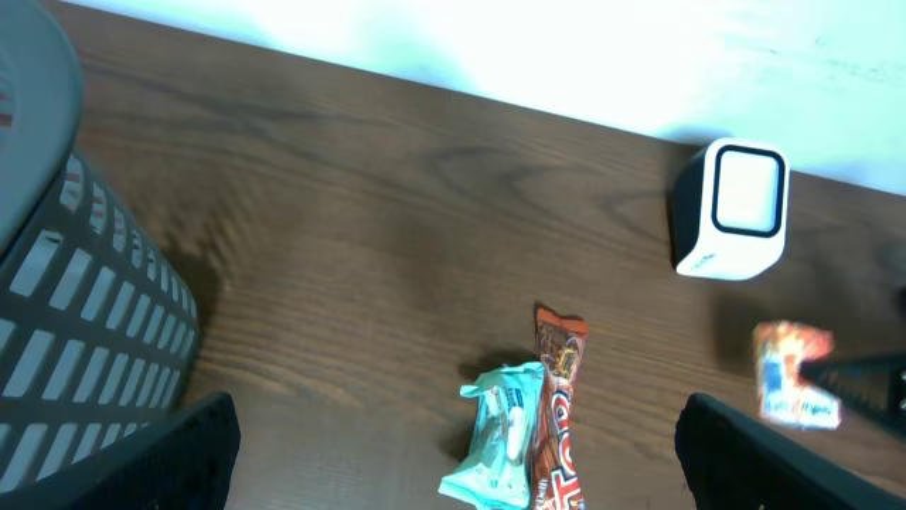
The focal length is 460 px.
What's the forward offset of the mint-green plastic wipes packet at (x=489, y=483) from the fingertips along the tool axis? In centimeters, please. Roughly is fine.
17 centimeters.
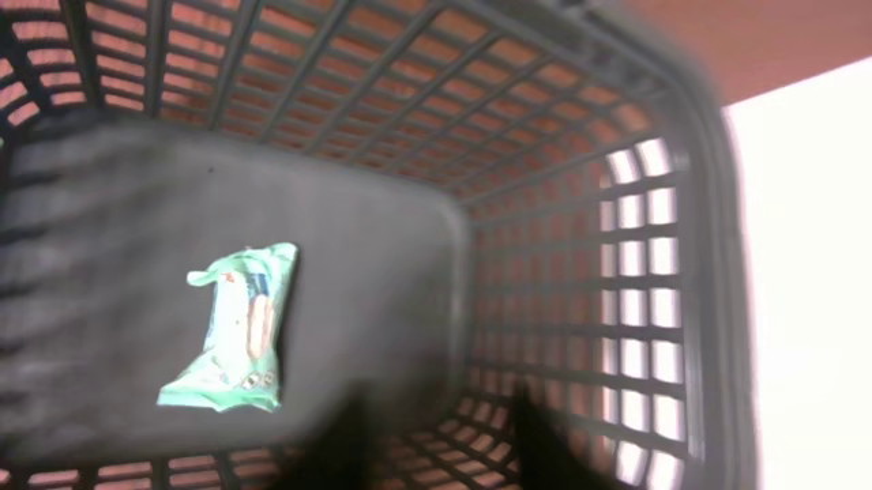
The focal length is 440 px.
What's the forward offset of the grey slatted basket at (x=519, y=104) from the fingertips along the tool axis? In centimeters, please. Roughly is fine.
23 centimeters.
